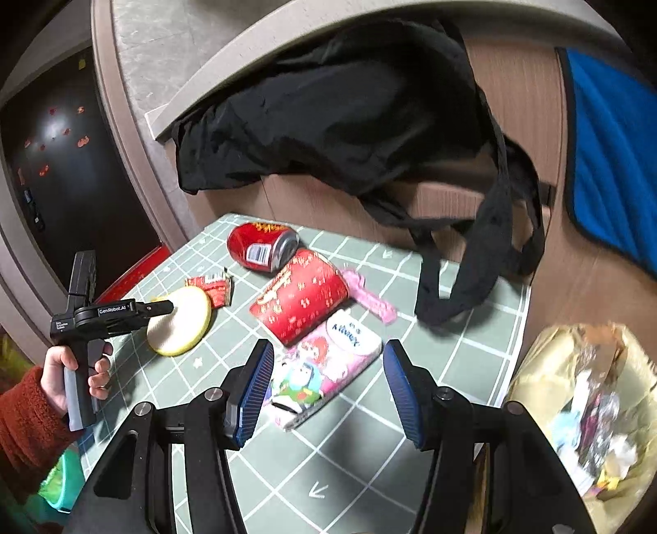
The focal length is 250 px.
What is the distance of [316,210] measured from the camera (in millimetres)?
381

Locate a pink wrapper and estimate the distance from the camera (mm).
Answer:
(369, 299), 260 mm

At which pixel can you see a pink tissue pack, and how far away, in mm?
(328,369), 192 mm

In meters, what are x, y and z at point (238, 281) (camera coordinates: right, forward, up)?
(-0.127, 0.349, -0.005)

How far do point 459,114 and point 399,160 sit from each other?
80 millimetres

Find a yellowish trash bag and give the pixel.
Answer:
[582,403]

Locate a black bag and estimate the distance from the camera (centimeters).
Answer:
(349, 115), 20.5 centimeters

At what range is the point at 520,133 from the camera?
0.14 m

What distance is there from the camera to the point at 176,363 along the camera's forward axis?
25.6cm

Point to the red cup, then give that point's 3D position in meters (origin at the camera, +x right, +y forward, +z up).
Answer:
[299,296], at (-0.025, 0.226, -0.016)

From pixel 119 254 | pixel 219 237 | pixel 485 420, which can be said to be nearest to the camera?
pixel 485 420

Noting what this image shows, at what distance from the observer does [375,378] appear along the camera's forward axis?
0.652ft

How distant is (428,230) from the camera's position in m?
0.25

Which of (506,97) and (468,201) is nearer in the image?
(506,97)

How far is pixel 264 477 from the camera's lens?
14.8 centimetres

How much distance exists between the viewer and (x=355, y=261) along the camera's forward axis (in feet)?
1.04

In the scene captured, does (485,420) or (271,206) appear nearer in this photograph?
(485,420)

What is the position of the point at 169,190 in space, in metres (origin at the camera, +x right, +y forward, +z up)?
(-0.530, 0.695, 0.296)

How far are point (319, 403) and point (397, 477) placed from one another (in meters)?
0.09

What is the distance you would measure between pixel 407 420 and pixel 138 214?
91.23 inches

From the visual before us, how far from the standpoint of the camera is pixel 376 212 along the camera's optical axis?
28.0 cm

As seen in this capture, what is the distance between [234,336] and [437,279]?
23.3 cm

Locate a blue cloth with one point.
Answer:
(616, 156)
